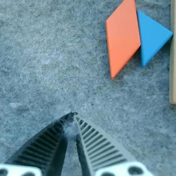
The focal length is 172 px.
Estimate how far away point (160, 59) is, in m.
0.137
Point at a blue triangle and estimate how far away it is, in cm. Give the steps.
Location: (152, 36)
Edge pixels: (140, 38), (171, 36)
Size in the image = √((171 - 140)² + (38 - 36)²) = 31 px
True size ≈ 2.3 cm
Distance = focal length · true size / size in the image = 172 · 2.3 / 31 = 12.8 cm
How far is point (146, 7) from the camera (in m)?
0.146
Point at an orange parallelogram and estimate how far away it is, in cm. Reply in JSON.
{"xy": [123, 36], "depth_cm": 13.5}
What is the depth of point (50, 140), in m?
0.101
